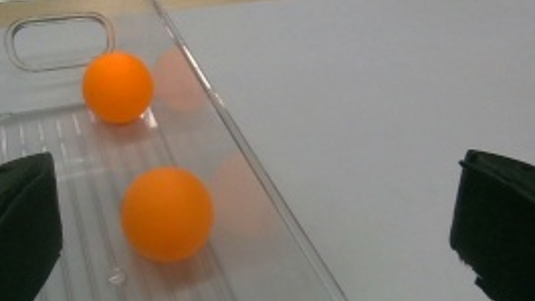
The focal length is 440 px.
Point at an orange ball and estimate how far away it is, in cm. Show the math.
Position in the image: (118, 79)
Edge pixels: (118, 51), (118, 122)
Size in pixels = 122 - 51 = 71 px
Real size ~ 3.9 cm
Depth = focal length * real size / size in pixels = 440 * 3.9 / 71 = 24.2 cm
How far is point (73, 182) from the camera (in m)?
0.231
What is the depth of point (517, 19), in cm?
43.0
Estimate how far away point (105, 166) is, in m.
0.241
